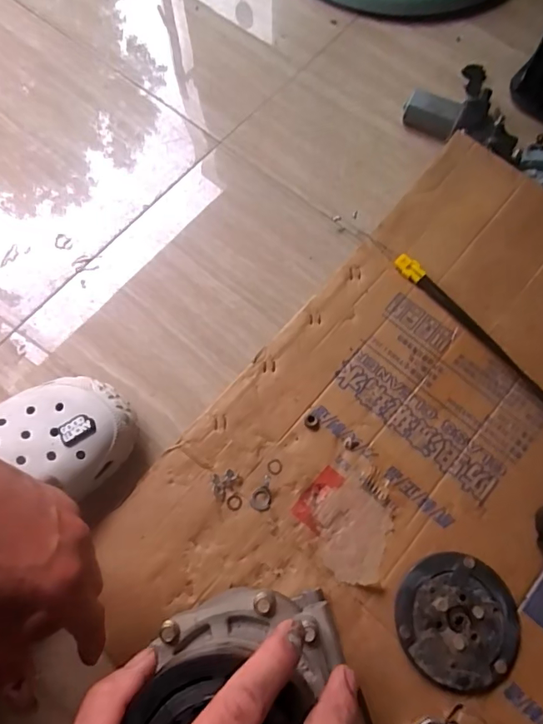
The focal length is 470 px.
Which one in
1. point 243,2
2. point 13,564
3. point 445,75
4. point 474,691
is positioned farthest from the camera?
point 243,2

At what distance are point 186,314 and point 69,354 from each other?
5.00 inches

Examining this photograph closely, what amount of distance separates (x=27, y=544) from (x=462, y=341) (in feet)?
1.367

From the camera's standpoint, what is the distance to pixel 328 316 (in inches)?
19.30

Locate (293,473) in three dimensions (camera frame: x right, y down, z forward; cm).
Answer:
(2.1, 10.6, 44.6)

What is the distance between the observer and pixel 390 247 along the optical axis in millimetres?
520

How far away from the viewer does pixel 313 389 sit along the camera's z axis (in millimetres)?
467

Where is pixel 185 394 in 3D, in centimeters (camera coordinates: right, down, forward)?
(-8.7, 3.3, 47.5)

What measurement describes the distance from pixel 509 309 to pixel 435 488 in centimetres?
20.2

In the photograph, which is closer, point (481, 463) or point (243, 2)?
point (481, 463)

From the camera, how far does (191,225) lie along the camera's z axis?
21.49 inches

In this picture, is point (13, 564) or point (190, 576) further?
point (190, 576)

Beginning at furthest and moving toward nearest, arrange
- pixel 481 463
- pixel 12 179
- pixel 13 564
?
pixel 12 179 > pixel 481 463 > pixel 13 564

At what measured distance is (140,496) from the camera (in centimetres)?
44.2

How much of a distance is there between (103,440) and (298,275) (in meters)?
0.267

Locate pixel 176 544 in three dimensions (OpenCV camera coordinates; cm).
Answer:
(-8.7, 16.6, 42.9)

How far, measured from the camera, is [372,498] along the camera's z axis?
1.435 ft

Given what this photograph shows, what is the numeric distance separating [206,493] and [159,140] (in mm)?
429

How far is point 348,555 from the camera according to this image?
1.386 ft

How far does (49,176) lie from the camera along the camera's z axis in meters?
0.554

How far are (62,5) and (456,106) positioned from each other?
53.0cm

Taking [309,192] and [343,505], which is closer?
[343,505]

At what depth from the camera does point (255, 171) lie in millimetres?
572
